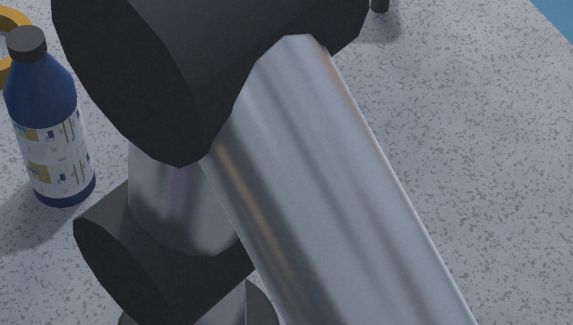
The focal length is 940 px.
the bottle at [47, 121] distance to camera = 76.7 cm
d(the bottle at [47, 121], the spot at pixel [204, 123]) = 40.9 cm
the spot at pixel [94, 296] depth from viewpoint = 80.1 cm
